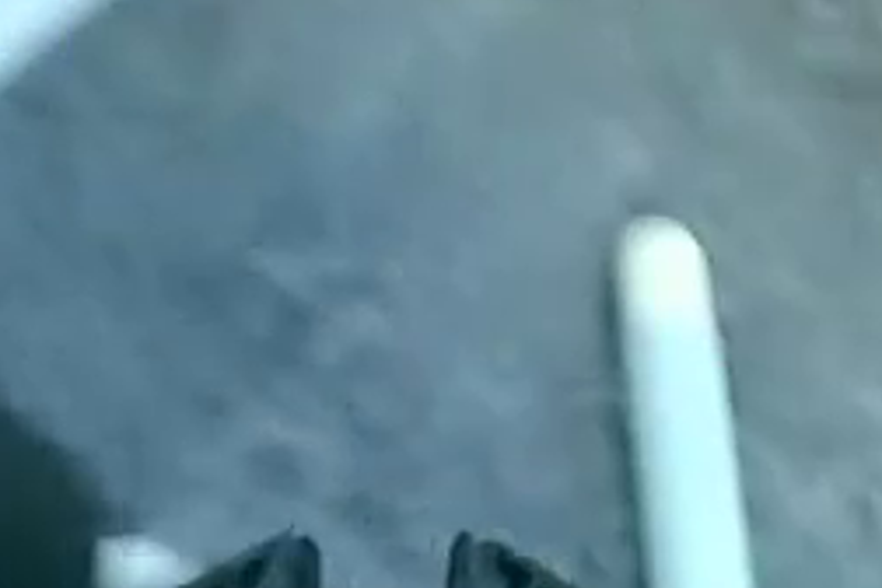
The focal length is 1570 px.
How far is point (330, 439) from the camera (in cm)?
21.0
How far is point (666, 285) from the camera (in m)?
0.208
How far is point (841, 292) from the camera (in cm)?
21.7
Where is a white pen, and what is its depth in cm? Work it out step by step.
Pixel: (691, 449)
Edges: (631, 491), (738, 476)
Apparent size = sqrt((738 - 631)^2 + (491 - 476)^2) = 108 px
Physical size: about 1.4 cm
Distance = focal length * physical size / apparent size = 1570 * 1.4 / 108 = 20.4 cm
